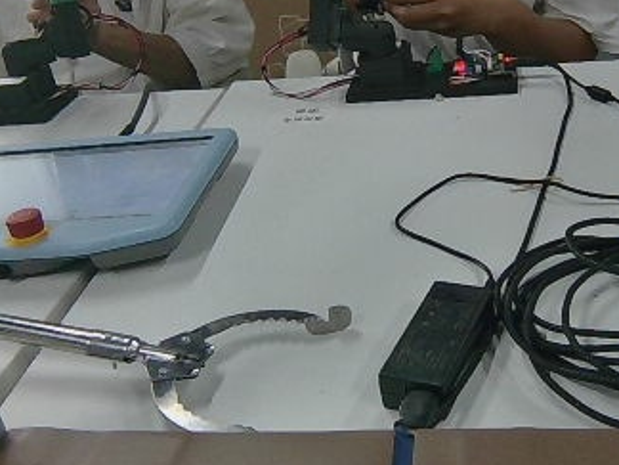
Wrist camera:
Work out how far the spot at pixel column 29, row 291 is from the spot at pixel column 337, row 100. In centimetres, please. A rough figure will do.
~42 centimeters
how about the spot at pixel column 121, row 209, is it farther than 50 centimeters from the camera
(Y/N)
Y
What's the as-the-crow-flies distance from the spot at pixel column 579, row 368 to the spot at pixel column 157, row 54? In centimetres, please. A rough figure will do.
~98 centimeters
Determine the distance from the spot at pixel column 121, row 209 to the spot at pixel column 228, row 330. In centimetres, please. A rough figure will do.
~19 centimeters
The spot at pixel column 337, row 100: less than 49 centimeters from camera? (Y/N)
N
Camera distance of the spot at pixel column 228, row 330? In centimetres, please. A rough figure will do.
~68 centimeters
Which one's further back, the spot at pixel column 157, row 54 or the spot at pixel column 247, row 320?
the spot at pixel column 157, row 54
